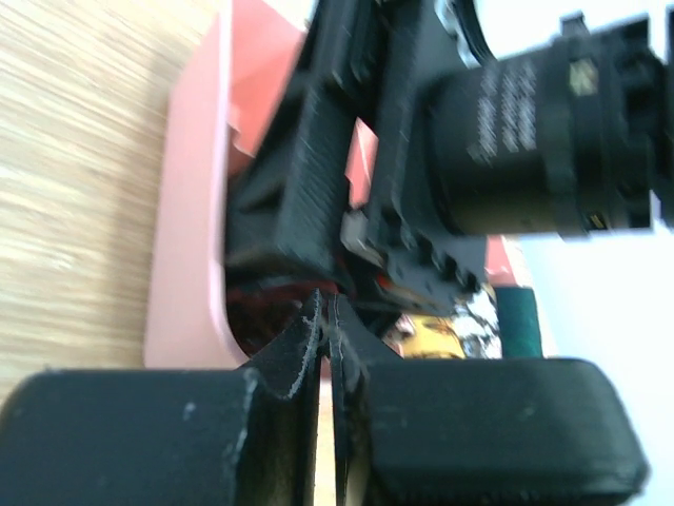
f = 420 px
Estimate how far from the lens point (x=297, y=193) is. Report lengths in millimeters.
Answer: 116 millimetres from the camera.
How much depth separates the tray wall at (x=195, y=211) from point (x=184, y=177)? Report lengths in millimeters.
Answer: Point (x=184, y=177) is 27 millimetres farther back.
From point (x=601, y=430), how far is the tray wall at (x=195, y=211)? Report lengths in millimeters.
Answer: 166 millimetres or so.
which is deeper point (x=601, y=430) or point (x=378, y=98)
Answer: Point (x=378, y=98) is deeper.
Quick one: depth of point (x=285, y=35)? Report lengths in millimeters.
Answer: 271 millimetres.
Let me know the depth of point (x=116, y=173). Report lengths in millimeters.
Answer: About 223 millimetres.
